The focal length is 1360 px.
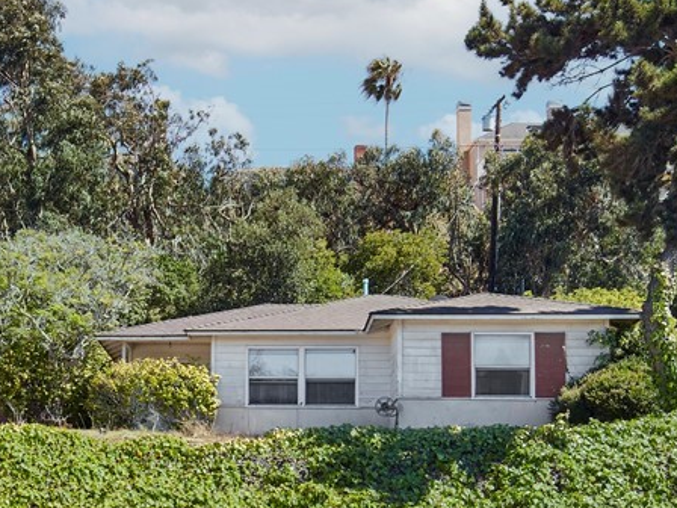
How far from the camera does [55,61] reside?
5241 centimetres

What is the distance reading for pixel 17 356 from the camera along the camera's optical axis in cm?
2953

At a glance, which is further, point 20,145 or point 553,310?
point 20,145

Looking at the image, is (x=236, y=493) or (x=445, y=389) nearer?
(x=236, y=493)

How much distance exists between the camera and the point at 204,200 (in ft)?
189

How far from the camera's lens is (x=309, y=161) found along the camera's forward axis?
2321 inches

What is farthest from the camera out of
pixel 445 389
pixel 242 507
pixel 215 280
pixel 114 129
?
pixel 114 129

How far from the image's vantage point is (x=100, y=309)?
3335 cm

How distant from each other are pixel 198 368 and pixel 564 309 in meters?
7.35

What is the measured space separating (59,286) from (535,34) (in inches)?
475

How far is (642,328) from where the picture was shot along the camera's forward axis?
26178mm

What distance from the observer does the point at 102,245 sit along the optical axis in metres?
38.9

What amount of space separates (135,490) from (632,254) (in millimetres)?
37647

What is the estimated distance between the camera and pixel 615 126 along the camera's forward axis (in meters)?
29.2

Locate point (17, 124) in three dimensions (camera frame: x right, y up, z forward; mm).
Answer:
(-12218, 4941, 51041)

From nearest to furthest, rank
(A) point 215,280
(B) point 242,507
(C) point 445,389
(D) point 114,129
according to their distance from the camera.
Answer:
(B) point 242,507
(C) point 445,389
(A) point 215,280
(D) point 114,129

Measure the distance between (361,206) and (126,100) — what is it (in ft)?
36.5

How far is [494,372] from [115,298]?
10.2 metres

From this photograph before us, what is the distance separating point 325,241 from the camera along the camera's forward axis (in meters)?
55.6

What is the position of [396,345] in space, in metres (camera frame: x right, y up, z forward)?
(1.14, -1.81, 27.00)

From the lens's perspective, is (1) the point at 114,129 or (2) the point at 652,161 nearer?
(2) the point at 652,161

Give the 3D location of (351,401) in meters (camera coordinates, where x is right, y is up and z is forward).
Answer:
(0.26, -3.04, 27.95)

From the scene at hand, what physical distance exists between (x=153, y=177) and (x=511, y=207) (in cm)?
1483
